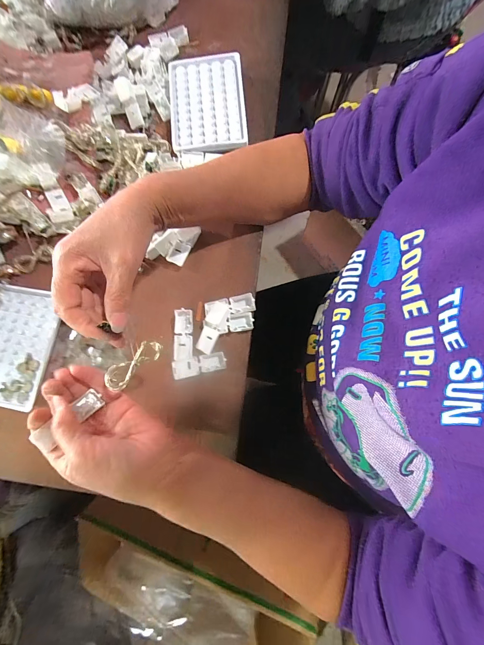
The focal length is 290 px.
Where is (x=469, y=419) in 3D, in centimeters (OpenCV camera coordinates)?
(12.5, 5.3, 16.0)

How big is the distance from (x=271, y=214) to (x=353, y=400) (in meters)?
0.216

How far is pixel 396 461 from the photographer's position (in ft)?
0.705

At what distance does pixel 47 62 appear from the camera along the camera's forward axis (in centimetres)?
38.5

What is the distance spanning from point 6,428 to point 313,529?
0.323 metres

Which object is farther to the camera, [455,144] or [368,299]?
[368,299]

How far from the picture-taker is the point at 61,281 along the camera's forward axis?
0.720 feet

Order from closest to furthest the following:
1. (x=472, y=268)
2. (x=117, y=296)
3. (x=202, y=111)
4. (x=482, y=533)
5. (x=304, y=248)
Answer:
1. (x=482, y=533)
2. (x=472, y=268)
3. (x=117, y=296)
4. (x=202, y=111)
5. (x=304, y=248)

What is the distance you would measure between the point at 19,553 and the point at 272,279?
1005mm

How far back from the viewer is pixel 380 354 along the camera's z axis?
0.228m

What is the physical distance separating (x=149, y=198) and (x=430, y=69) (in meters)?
0.229

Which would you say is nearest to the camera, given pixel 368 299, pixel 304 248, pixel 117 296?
pixel 117 296

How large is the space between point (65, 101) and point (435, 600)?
1.839 ft

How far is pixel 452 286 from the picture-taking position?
0.631 ft

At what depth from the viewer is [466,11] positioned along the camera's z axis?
24.68 inches

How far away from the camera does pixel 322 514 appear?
0.260 m

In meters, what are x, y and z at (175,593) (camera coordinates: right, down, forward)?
(-0.155, 0.628, 0.674)

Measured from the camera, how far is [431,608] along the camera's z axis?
0.177 m

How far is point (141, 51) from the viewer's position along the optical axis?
0.409 m

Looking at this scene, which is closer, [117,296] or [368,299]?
[117,296]

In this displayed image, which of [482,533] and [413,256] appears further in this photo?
[413,256]

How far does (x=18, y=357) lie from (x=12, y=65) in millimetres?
364

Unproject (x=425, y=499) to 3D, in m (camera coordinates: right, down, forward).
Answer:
(0.127, 0.122, 0.201)
